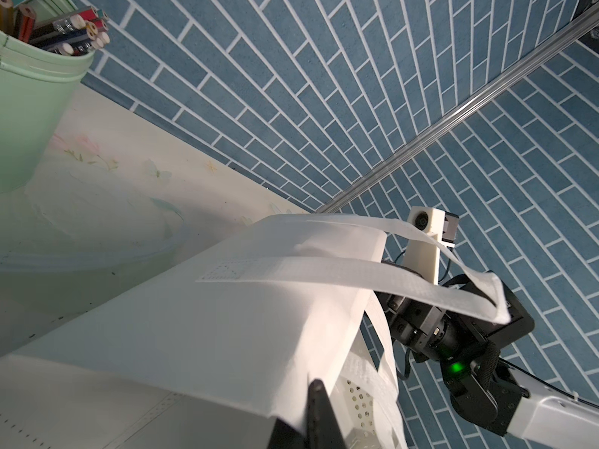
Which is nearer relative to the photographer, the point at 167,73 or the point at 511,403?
the point at 511,403

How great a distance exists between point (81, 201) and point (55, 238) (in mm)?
56

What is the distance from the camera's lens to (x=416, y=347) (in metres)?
0.240

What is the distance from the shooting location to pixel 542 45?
0.683m

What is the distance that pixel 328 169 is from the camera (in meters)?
0.806

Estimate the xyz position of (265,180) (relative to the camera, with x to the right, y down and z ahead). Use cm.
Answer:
(-9.8, -11.5, 74.5)

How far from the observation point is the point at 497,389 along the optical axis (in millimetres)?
274

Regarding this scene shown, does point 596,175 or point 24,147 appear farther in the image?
point 596,175

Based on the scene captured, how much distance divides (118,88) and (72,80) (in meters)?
0.278

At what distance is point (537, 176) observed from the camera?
2.135ft

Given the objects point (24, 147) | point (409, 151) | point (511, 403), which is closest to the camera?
point (24, 147)

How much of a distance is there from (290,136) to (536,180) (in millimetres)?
646

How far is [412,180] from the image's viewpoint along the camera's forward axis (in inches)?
32.56

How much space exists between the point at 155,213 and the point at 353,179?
668 millimetres

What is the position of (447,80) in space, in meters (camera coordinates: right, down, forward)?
(0.390, -0.353, 0.681)

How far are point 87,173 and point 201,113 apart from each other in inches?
9.95

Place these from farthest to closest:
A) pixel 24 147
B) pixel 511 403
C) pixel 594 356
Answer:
pixel 594 356
pixel 511 403
pixel 24 147

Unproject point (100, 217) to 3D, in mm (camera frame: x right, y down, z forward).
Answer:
(-240, -7, 312)

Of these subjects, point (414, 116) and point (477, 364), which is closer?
point (477, 364)

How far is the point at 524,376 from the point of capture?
0.296 metres

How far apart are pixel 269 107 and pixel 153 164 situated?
0.264 metres

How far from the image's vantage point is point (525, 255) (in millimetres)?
624

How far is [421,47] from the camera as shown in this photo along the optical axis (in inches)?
22.66
